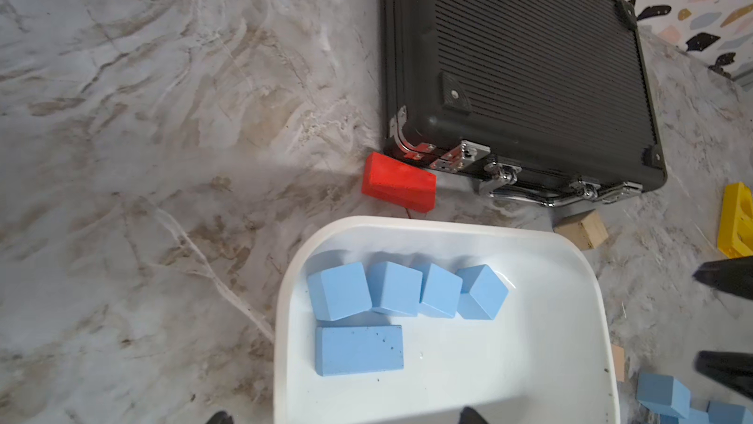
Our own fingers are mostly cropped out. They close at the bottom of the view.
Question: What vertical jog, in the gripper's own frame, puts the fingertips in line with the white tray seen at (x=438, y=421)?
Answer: Down: 132 millimeters.

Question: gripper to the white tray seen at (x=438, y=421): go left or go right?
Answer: Right.

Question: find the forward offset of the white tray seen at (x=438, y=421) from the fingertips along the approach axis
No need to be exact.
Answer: About 94 millimeters.

